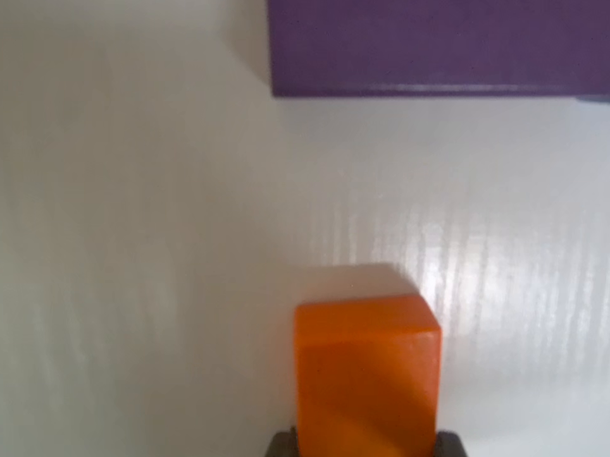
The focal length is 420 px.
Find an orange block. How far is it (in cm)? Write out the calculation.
Location: (365, 342)
Opposite edges: (298, 445), (433, 445)
Size in pixels = 433 - 298 = 135 px
Actual size ~ 2.5 cm
Distance = focal length * actual size / size in pixels = 420 * 2.5 / 135 = 7.8 cm
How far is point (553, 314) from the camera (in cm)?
9.9
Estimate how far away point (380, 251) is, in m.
0.088
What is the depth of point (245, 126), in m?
0.077
